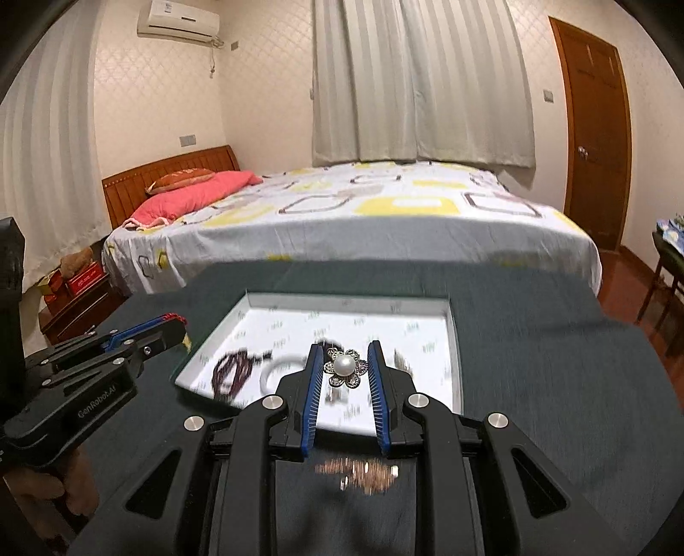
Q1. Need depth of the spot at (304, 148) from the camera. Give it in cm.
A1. ~187.4 centimeters

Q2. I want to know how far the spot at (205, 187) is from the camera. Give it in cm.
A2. ~128.1 centimeters

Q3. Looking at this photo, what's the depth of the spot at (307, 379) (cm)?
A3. ~9.4 centimeters

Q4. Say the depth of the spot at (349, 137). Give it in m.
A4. ~1.699 meters

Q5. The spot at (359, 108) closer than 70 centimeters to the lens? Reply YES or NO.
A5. NO

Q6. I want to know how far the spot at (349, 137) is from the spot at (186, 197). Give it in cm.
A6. ~120.8 centimeters

